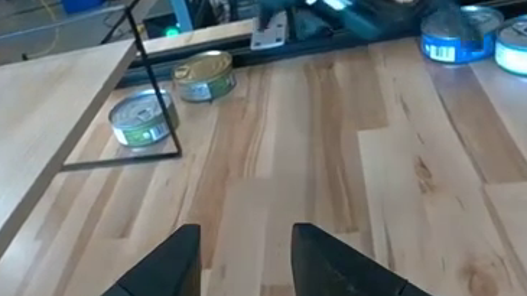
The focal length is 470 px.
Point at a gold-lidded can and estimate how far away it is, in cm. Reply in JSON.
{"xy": [204, 77], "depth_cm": 62.6}
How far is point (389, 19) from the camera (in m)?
0.395
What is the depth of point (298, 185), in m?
0.448
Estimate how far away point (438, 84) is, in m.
0.515
